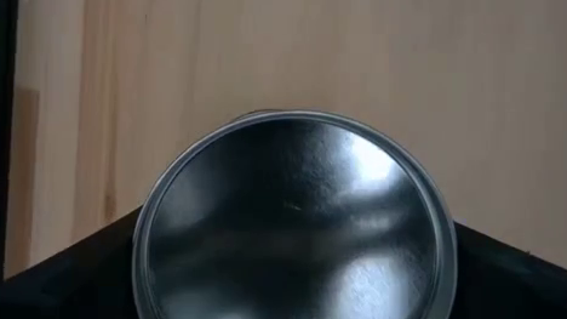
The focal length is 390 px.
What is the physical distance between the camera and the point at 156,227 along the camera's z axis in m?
0.082

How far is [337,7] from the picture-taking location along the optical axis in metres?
0.189

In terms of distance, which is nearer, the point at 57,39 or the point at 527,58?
the point at 527,58

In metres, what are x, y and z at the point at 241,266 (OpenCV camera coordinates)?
(-0.009, 0.023, 0.085)

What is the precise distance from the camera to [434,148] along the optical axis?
7.92 inches

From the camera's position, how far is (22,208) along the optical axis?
0.234m

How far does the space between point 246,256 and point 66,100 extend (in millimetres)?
196

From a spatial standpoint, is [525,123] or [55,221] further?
[55,221]

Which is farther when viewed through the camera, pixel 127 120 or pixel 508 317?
pixel 127 120

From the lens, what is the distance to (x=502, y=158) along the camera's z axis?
0.205m

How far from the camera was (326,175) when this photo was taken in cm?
8.5

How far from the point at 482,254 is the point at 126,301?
7.1cm

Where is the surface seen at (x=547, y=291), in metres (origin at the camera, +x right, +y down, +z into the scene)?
(0.042, 0.021, 0.065)

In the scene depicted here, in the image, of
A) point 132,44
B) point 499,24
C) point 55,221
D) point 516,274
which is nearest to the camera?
point 516,274

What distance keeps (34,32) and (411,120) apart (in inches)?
8.57

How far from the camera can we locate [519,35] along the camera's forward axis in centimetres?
19.3

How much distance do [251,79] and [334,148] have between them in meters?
0.121

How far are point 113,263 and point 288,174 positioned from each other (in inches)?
1.55

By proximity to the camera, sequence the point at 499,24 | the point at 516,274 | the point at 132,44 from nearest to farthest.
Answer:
the point at 516,274 < the point at 499,24 < the point at 132,44

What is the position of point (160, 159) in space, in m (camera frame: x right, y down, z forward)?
(-0.072, 0.000, 0.225)

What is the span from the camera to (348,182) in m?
0.085

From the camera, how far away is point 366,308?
86 millimetres

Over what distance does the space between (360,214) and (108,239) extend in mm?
53
